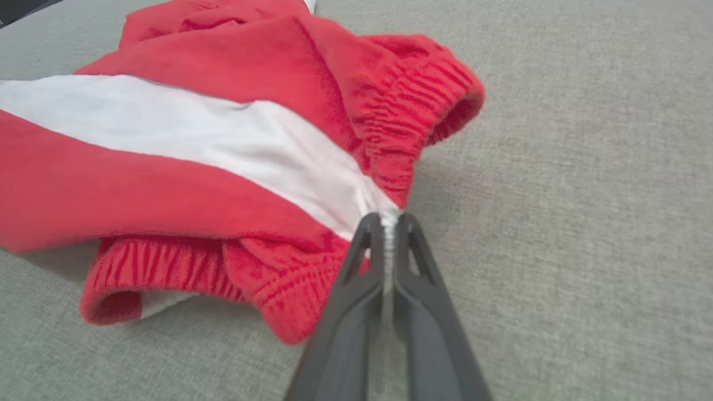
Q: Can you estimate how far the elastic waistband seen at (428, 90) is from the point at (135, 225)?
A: 0.093 m
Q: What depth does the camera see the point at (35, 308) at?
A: 0.157 m
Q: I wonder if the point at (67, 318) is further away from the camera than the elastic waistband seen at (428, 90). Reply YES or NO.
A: YES
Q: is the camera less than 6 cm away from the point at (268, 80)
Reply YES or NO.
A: NO
